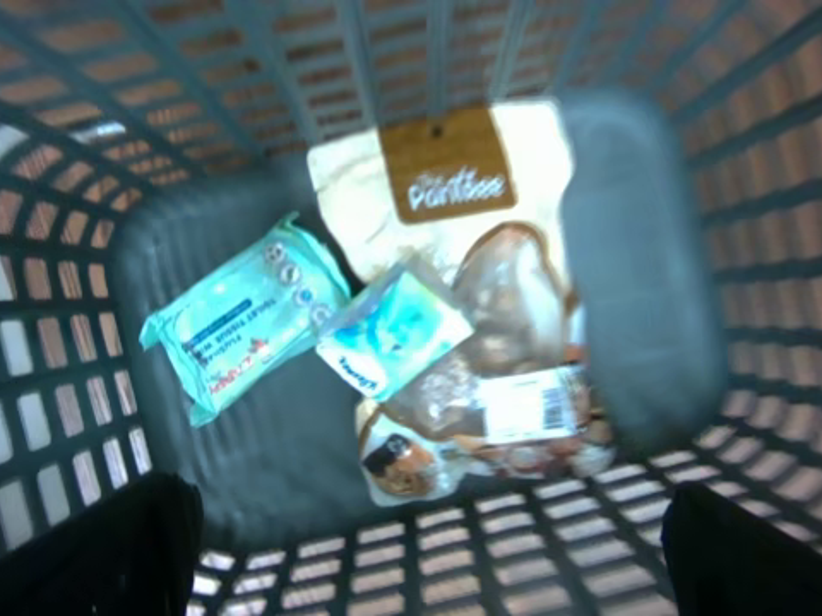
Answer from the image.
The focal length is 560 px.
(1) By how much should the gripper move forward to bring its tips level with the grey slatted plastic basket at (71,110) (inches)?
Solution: The axial distance from the jaws to the grey slatted plastic basket at (71,110) is 6.6in.
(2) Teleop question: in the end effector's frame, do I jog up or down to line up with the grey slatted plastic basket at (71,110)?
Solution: In the gripper's own frame, the vertical direction toward the grey slatted plastic basket at (71,110) is up.
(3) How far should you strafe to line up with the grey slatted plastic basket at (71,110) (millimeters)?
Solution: Laterally, the grey slatted plastic basket at (71,110) lies away from the gripper tips by 146mm to the left.
